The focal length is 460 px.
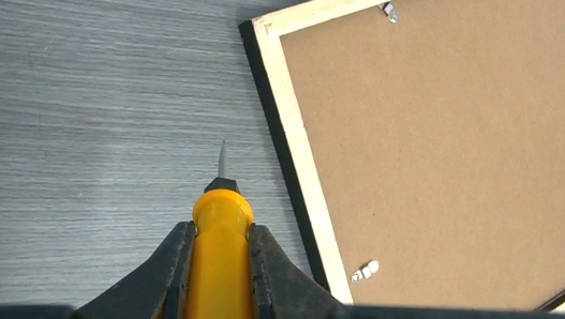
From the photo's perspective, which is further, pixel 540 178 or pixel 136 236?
pixel 540 178

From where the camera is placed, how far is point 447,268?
39.6 centimetres

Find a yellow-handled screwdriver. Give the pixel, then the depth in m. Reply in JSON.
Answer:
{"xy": [219, 314], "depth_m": 0.096}

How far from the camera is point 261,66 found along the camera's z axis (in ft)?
0.989

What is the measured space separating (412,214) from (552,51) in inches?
7.90

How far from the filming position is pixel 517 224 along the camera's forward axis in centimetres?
43.2

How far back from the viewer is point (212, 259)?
114mm

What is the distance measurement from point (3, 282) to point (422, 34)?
1.089 ft

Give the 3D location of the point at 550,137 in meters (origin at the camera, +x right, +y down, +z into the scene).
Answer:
(0.236, -0.019, 0.443)

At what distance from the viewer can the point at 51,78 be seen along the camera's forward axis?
250mm

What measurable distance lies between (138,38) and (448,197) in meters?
0.269

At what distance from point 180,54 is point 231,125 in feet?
0.184

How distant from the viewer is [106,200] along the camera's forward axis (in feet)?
0.885

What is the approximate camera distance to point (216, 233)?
0.125 metres

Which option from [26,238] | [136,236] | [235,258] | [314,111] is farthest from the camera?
[314,111]

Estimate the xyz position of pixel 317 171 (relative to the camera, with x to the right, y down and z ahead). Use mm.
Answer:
(24, 9, 331)

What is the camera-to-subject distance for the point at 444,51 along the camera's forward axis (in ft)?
1.233
